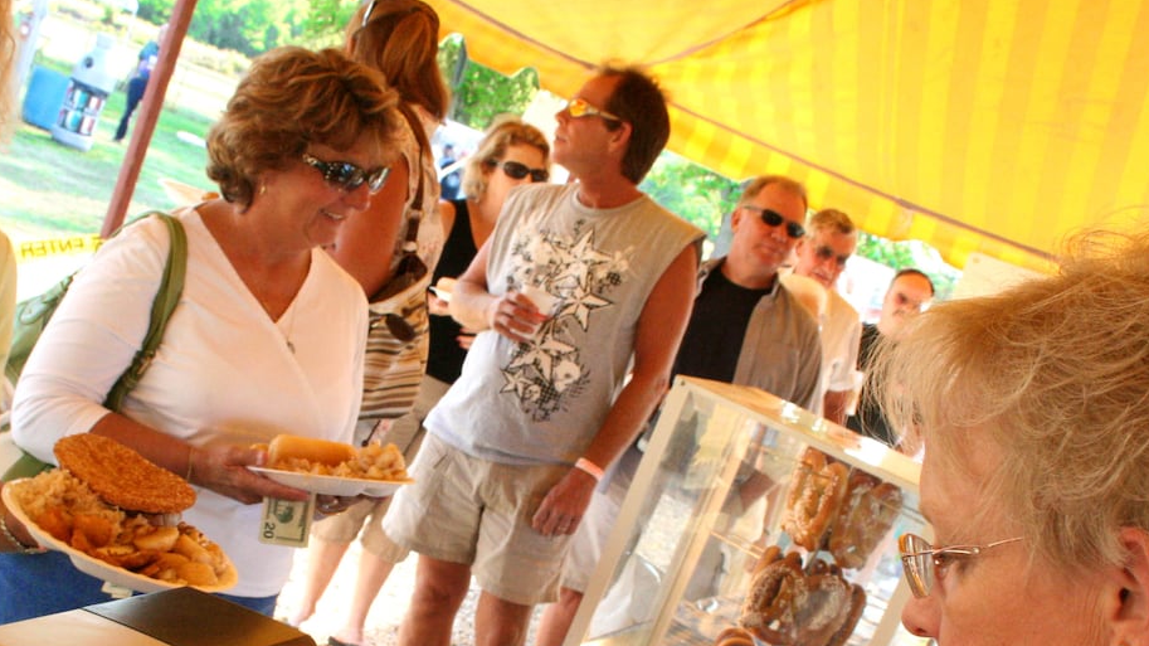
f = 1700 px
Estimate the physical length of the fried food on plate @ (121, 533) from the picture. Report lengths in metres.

About 0.23 m

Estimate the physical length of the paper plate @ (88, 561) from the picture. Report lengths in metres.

About 0.20 m

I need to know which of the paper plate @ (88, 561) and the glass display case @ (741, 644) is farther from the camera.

The glass display case

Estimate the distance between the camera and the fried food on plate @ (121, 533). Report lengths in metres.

About 1.55 m

